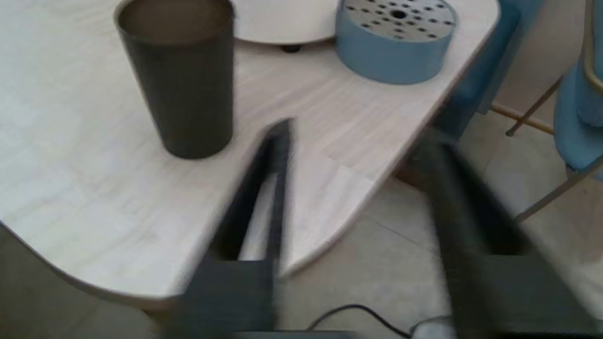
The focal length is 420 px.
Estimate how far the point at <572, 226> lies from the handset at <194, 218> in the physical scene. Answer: I can't spot any handset.
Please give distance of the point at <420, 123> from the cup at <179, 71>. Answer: That's roughly 230 mm.
